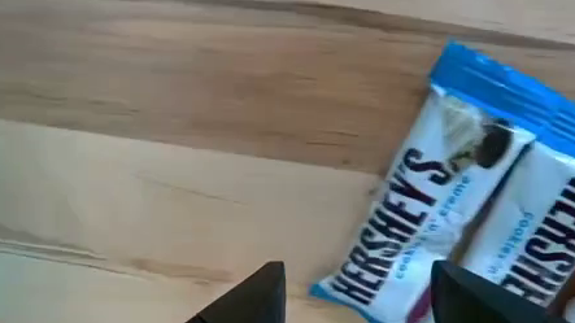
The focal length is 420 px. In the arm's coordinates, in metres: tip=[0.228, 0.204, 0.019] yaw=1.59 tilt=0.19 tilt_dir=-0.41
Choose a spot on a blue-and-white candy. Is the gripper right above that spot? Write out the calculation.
Blue-and-white candy: pixel (400, 252)
Going straight down, the gripper lands at: (365, 228)
Offset right in the image ≈ 0.011 m
Offset up in the image ≈ -0.007 m
Image right, in the arm's axes = (cos(yaw), sin(yaw)) = (cos(1.59), sin(1.59)) = (-0.019, 1.000)
Image up, in the arm's axes = (-sin(yaw), cos(yaw)) = (-1.000, -0.019)
Move = offset right * image right + offset up * image up = 0.011 * (-0.019, 1.000) + (-0.007) * (-1.000, -0.019) = (0.007, 0.011) m
Goal = tip + move = (0.228, 0.204) + (0.007, 0.011) = (0.235, 0.215) m
Length of the move = sqrt(0.007^2 + 0.011^2) = 0.013 m
Lined up (within 0.02 m)? 0.013 < 0.02, so yes
